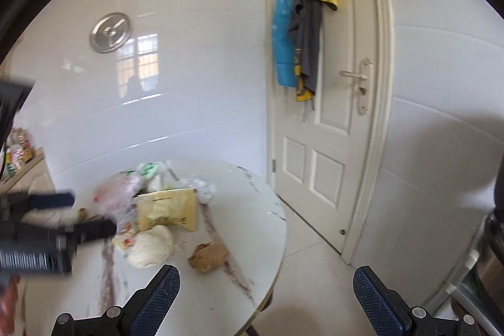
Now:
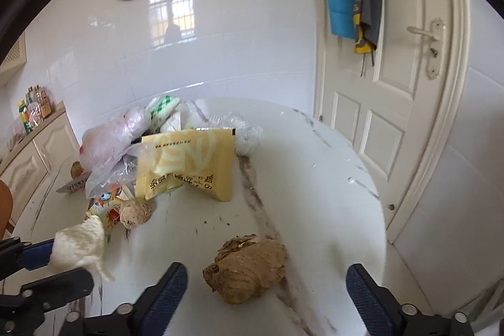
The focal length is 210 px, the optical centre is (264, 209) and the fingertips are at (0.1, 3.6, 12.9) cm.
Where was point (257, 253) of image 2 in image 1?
[213, 249]
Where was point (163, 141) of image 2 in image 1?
[153, 198]
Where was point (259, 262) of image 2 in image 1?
[214, 253]
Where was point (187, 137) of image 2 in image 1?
[168, 195]
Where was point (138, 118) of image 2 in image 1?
[136, 180]
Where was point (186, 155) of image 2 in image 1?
[169, 206]
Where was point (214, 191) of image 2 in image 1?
[187, 226]
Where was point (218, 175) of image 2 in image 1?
[188, 217]
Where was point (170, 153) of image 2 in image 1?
[159, 205]
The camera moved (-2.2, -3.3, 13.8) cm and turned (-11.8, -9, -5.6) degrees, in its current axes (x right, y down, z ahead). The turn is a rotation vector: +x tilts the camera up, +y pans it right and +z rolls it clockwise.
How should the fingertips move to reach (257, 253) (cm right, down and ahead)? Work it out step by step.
Same point in image 1: (213, 249)
Lens distortion: small
Without the rotation = (213, 249) rotated by (11.8, 9, 5.6) degrees = (246, 201)
Shift in y = 201 − 253 = -52 px
Pixels from centre = 201 − 209 = -8 px
Depth = (focal length × move down − pixels from centre × move ahead) ÷ shift = (210 × (-3.3) − (-8) × 13.8) ÷ (-52) = (-693 − (-110.4)) ÷ (-52) = -582.6 ÷ (-52) = 11.2 cm
Right of the camera = (x − centre x) × depth ÷ focal length = (257 − 264) × 11.2 ÷ 210 = -0.4 cm
Down from the camera = (y − centre y) × depth ÷ focal length = (253 − 209) × 11.2 ÷ 210 = 2.3 cm
Offset = (right, down, depth) − fingertips = (-0.4, 2.3, 11.2) − (0.1, 3.6, 12.9) = (-0.5, -1.3, -1.7) cm
Is that point where the fingertips would close? maybe
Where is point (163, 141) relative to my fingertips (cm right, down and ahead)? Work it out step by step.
Same point in image 1: (153, 198)
Lens distortion: too large to triangulate
Depth ≈ 17.3 cm
Right of the camera ≈ -9.4 cm
Down from the camera ≈ -6.4 cm
Offset = (right, down, depth) − fingertips = (-9.4, -6.4, 17.3) − (0.1, 3.6, 12.9) = (-9.5, -10.0, 4.4) cm
Is that point where the fingertips would close? no
